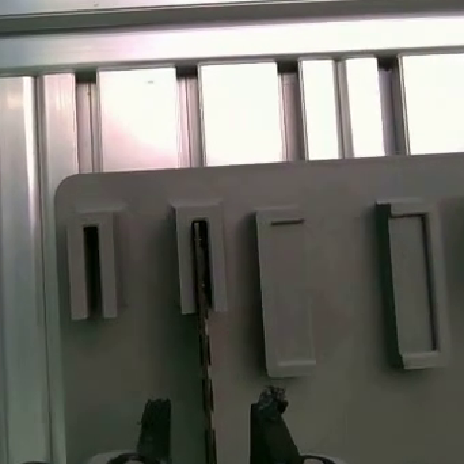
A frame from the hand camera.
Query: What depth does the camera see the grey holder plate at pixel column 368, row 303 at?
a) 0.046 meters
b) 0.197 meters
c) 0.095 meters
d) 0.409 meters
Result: b
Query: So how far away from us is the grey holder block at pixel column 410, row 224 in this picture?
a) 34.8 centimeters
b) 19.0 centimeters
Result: b
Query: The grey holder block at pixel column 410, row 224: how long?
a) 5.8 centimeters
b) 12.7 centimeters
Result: a
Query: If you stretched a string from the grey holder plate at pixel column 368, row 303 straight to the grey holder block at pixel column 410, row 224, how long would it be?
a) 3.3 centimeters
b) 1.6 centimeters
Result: a
